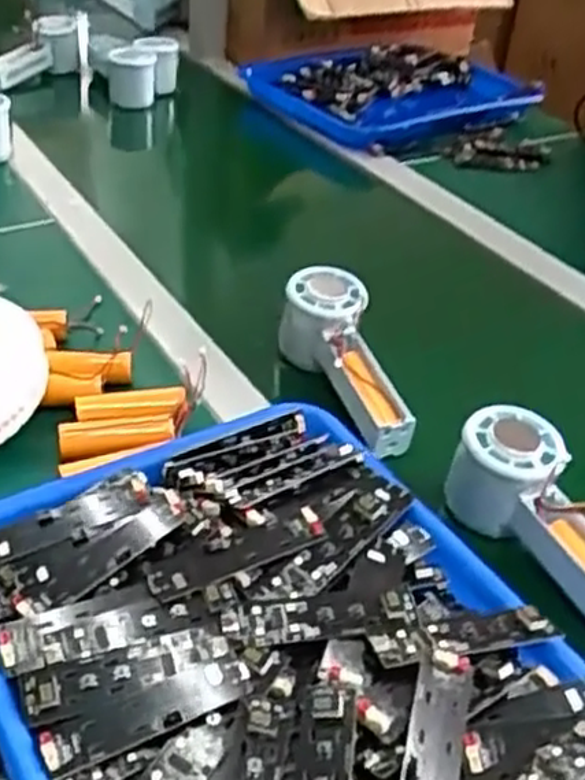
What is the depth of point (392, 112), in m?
1.109
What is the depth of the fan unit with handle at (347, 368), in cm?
62.5
